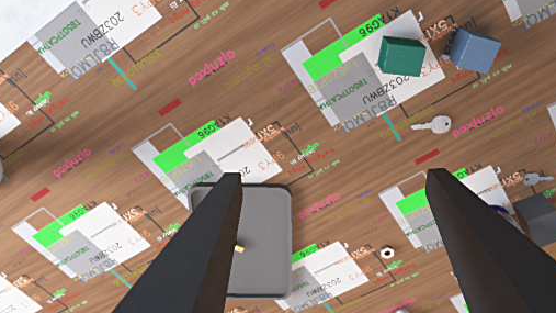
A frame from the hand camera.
lateral and vertical end effector move to the tray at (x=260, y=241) (centimeters; positive means right and up) = (-7.2, -30.1)
gripper lateral delta to the cube at (x=474, y=51) (centimeters; use signs: + is right) = +16.4
fingers closest to the block at (x=401, y=56) or the key at (x=435, y=124) = block
left/right shift for the bolt at (x=449, y=44) (centimeters; count right as positive) = +14.7
the spot at (x=302, y=221) alignment move from the gripper axis (centimeters; positive means right and up) = (-1.4, -27.0)
Euclidean distance to the spot at (x=110, y=155) from fingertips (centimeters) = 44.2
depth of the cube at (x=474, y=51) (centimeters) = 41.6
end effector to the tray axial (centimeters) = 31.5
